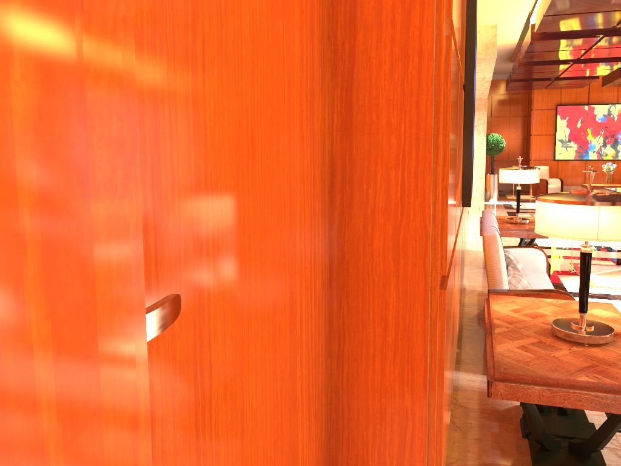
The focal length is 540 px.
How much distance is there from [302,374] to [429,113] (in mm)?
848

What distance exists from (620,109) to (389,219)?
1760cm

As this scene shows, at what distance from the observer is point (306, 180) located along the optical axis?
150 centimetres

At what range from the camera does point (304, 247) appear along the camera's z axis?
4.92ft

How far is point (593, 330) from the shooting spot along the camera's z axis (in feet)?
8.13

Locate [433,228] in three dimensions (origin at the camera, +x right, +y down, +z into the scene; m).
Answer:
(0.39, 0.05, 1.68)

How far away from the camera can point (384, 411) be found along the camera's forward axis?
176 centimetres

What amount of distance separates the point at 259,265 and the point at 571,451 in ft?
6.92

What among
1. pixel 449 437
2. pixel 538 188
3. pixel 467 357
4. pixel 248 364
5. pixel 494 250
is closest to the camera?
pixel 248 364

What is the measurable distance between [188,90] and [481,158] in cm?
1322

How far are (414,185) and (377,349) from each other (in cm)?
55

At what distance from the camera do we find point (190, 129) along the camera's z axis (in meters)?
0.89

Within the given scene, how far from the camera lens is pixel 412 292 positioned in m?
1.69

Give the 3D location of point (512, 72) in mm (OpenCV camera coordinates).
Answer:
(5116, -3525, 13635)

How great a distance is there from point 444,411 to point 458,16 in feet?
4.76

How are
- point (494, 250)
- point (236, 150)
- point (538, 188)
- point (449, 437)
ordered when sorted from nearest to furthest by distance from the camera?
point (236, 150) < point (449, 437) < point (494, 250) < point (538, 188)

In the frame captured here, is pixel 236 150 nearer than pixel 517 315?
Yes

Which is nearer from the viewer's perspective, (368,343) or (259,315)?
(259,315)

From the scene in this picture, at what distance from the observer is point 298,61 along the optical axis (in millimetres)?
1411

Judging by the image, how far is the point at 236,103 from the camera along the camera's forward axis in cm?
105

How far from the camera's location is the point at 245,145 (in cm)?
110

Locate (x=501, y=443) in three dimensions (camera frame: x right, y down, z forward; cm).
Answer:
(98, 118, 275)

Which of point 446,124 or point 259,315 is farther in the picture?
point 446,124
